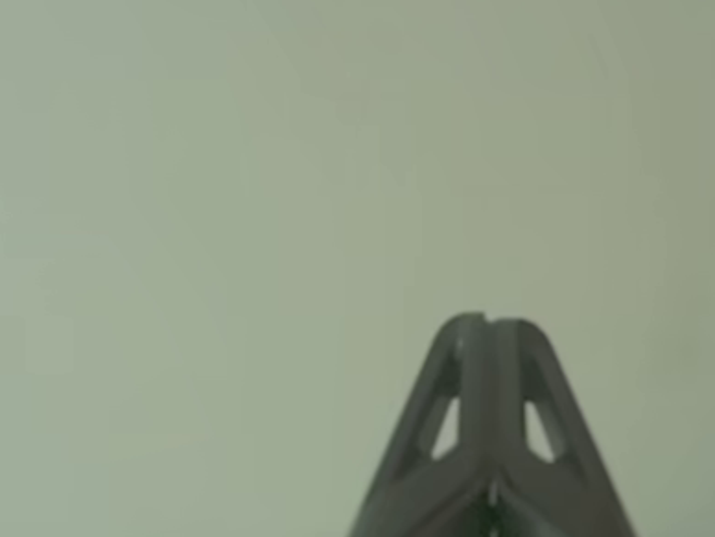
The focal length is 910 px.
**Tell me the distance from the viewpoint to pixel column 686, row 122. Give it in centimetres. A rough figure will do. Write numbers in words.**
seventy-seven centimetres

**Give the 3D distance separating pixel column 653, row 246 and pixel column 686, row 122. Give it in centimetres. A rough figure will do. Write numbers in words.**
thirteen centimetres

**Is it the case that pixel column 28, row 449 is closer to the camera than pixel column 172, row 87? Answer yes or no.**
no

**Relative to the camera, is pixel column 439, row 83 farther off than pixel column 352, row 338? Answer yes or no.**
no

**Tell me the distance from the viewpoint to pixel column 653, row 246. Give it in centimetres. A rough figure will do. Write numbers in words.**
eighty-four centimetres

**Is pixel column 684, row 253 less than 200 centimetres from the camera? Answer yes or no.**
yes

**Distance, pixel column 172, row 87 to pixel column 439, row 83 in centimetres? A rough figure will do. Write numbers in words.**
twenty-two centimetres

